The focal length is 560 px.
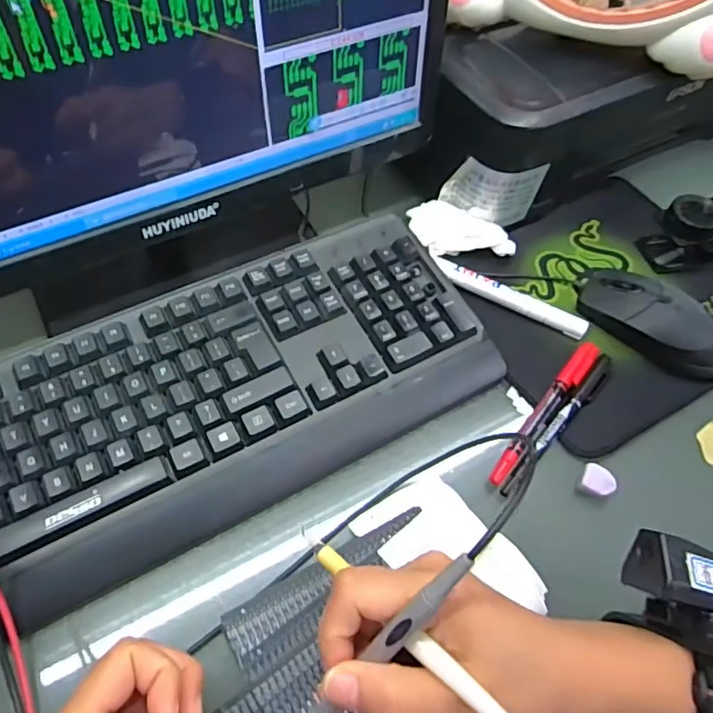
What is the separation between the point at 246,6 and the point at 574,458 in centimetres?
36.0

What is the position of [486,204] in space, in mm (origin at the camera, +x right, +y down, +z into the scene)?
(108, -128, 475)

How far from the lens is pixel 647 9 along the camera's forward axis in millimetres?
405

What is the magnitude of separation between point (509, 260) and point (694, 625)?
300 millimetres

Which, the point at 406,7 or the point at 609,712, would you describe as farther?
the point at 406,7

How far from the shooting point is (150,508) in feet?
1.089

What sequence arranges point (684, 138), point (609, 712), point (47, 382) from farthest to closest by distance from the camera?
point (684, 138) > point (47, 382) > point (609, 712)

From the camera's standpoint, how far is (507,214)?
489mm

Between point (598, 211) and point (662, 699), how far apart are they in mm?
412

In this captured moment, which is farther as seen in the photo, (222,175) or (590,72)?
(590,72)

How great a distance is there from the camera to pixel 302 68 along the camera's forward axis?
14.21 inches

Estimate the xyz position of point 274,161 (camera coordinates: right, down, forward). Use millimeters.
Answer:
(-61, -143, 397)

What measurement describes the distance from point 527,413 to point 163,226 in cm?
29.2

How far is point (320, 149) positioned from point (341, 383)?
0.588 feet

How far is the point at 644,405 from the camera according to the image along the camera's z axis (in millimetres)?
437

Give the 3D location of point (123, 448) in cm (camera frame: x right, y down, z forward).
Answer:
(-14.4, 5.6, 33.6)

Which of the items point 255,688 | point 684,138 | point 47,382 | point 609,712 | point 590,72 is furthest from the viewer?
point 684,138

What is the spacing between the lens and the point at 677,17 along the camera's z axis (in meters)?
0.405

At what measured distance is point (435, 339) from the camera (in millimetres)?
410

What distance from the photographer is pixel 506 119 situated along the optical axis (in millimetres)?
418

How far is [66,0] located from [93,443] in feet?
0.803

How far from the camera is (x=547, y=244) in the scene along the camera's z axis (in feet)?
1.690

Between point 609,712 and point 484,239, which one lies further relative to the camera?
point 484,239
